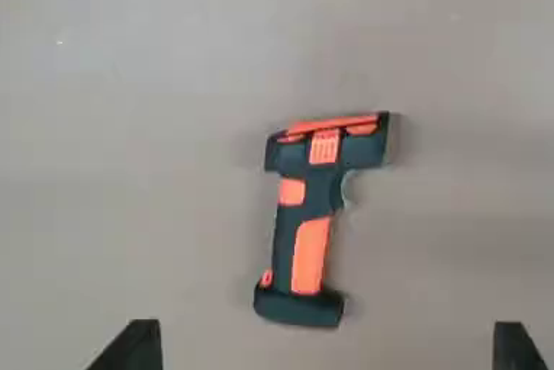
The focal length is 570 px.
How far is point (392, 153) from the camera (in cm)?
50.2
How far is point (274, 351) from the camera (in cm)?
52.0
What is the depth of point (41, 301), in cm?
51.6
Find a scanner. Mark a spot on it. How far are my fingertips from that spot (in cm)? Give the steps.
Where the fingertips would meet: at (330, 330), depth ≈ 15.6 cm
Scanner: at (315, 216), depth ≈ 46.2 cm
Ahead = object depth - fingertip depth = 46.2 - 15.6 = 30.6 cm
Right of the fingertips ≈ -2.9 cm
Down from the fingertips ≈ 0.6 cm
Straight-line distance = √(ahead² + right² + down²) = √(30.6² + (-2.9)² + 0.6²) = 30.7 cm
